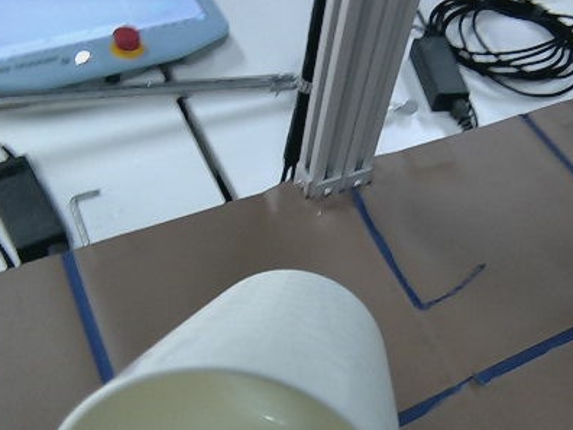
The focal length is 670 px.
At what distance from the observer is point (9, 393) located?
483 millimetres

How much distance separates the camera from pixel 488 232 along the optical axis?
613 mm

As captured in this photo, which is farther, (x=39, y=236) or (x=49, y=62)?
(x=49, y=62)

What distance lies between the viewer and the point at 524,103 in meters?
0.847

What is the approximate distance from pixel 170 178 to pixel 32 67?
0.635 feet

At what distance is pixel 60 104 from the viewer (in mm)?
758

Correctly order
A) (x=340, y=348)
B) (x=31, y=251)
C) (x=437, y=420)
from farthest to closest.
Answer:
(x=31, y=251)
(x=437, y=420)
(x=340, y=348)

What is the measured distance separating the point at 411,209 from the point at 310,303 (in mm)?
461

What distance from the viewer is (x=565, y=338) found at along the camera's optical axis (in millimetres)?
550

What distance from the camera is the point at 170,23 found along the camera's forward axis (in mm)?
816

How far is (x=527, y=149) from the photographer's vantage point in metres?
0.687

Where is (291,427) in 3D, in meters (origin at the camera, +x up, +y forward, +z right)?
(-0.064, 0.199, 0.002)

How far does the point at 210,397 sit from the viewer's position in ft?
0.665

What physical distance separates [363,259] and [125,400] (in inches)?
16.65

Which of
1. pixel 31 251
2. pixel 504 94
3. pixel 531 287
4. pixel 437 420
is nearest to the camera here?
pixel 437 420

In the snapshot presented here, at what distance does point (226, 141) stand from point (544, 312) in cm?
38.5

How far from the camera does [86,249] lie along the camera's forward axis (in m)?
0.559

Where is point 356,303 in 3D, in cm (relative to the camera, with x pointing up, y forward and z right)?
(-2.6, 19.3, 2.0)

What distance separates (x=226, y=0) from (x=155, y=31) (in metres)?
0.145

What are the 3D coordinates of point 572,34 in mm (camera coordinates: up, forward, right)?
(258, 929, 405)

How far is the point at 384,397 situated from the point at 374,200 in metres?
0.477

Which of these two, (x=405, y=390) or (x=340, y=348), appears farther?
(x=405, y=390)

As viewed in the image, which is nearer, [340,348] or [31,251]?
[340,348]
